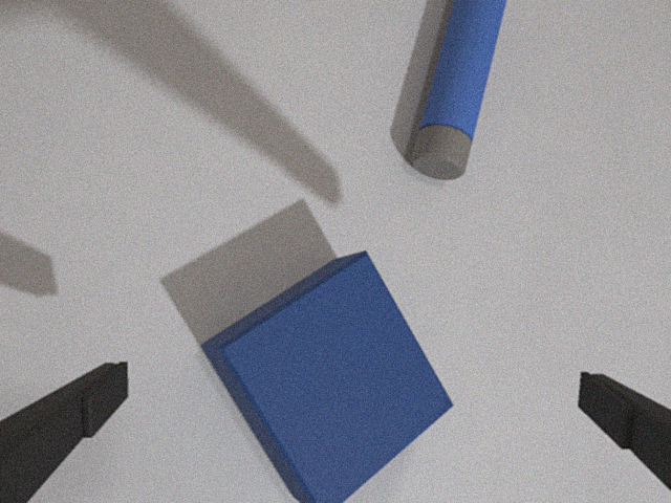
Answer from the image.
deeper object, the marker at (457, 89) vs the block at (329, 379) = marker
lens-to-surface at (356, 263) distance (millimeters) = 159
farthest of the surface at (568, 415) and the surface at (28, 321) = surface at (568, 415)
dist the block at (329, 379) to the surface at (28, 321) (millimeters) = 79
